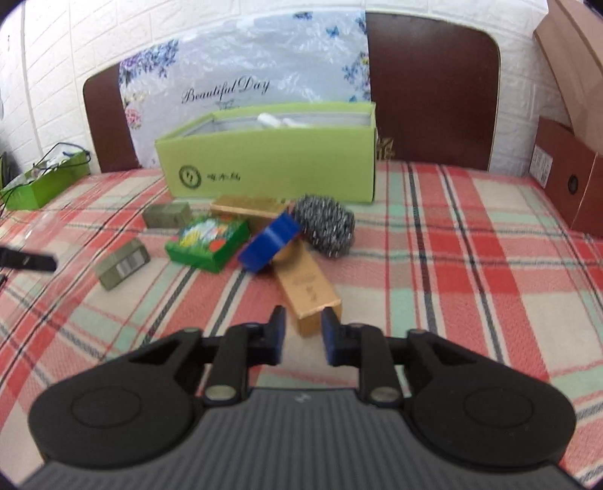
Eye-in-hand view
<question>Which is closest to the camera between pixel column 245, row 291 and pixel column 302, row 131?</question>
<answer>Pixel column 245, row 291</answer>
<question>What's the distance from my viewpoint to pixel column 501, row 96?</question>
<answer>About 32.7 centimetres</answer>
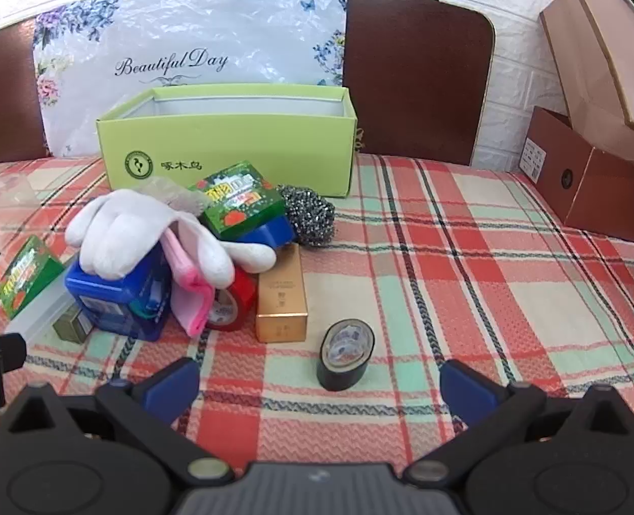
<question>Which is closest to the camera between pixel column 482, row 32 and pixel column 188, row 386?</question>
<answer>Pixel column 188, row 386</answer>
<question>What's the distance from my viewpoint to pixel column 233, row 310?</question>
<answer>About 23.3 centimetres</answer>
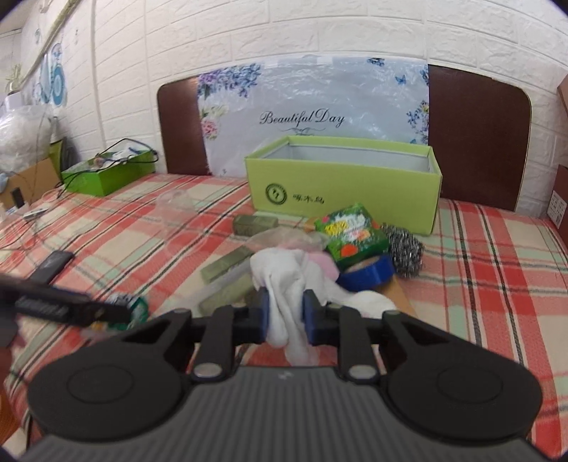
<question>Which is closest to the camera between pixel column 361, row 175 and pixel column 294, row 128?</question>
<answer>Pixel column 361, row 175</answer>
<question>What's the distance from my viewpoint to pixel column 197, row 328?</question>
<answer>About 8.4 centimetres</answer>
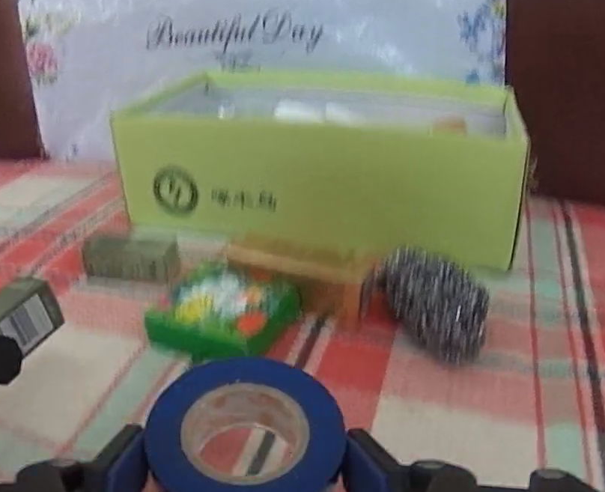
<question>Which is closest to the camera between pixel column 248, row 488 and pixel column 396, row 20?</question>
<answer>Pixel column 248, row 488</answer>
<question>What's the distance from my viewpoint to pixel column 80, row 437?</question>
<answer>About 22.5 centimetres</answer>
